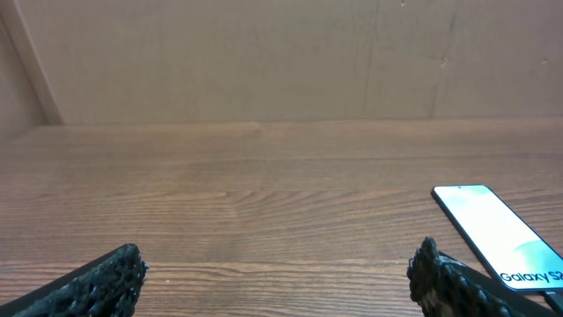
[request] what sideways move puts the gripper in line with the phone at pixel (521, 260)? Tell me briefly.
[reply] From here, 9.3 inches right.
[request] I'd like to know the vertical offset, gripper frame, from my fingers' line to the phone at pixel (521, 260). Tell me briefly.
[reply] Approximately 5.5 inches down.
